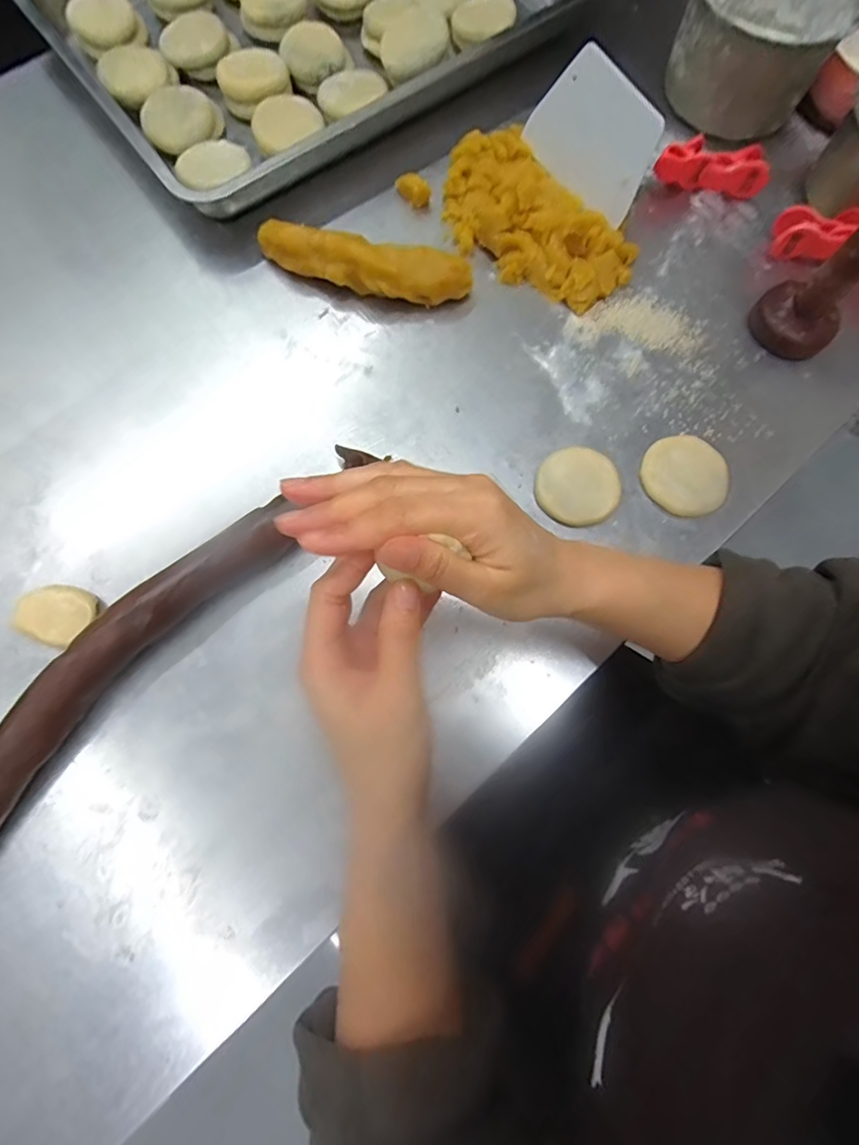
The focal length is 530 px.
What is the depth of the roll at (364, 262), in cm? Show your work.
Edge pixels: (260, 247), (472, 284)
Physical size ≈ 18.3 cm
Size in pixels = √((472 - 260)² + (284 - 247)²) = 215 px
Distance from the camera = focal length · physical size / size in pixels = 530 · 18.3 / 215 = 45.1 cm
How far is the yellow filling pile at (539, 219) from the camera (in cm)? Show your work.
Edge pixels: (458, 142), (608, 297)
Physical size ≈ 19.3 cm
Size in pixels = √((608 - 458)² + (297 - 142)²) = 216 px
Distance from the camera = focal length · physical size / size in pixels = 530 · 19.3 / 216 = 47.4 cm
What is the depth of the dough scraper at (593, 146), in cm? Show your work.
Edge pixels: (549, 89), (648, 172)
Physical size ≈ 11.1 cm
Size in pixels = √((648 - 549)² + (172 - 89)²) = 129 px
Distance from the camera = focal length · physical size / size in pixels = 530 · 11.1 / 129 = 45.6 cm
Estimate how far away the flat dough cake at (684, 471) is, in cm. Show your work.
Edge pixels: (639, 476), (729, 476)
Physical size ≈ 7.3 cm
Size in pixels = 729 - 639 = 90 px
Distance from the camera = focal length · physical size / size in pixels = 530 · 7.3 / 90 = 43.0 cm
